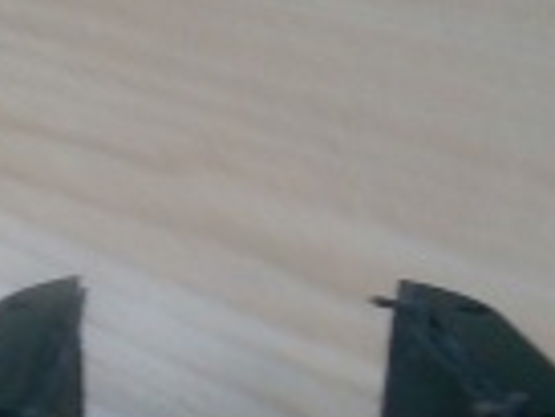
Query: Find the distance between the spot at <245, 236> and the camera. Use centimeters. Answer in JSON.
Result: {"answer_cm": 18.0}
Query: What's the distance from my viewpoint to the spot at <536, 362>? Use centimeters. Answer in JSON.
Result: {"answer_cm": 8.7}
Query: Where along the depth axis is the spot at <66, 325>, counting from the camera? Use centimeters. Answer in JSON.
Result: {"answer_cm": 9.2}
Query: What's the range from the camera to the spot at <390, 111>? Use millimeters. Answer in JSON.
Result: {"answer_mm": 210}
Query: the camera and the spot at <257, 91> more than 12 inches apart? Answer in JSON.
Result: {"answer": false}
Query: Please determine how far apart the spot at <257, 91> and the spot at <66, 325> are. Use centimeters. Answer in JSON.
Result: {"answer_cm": 12.7}
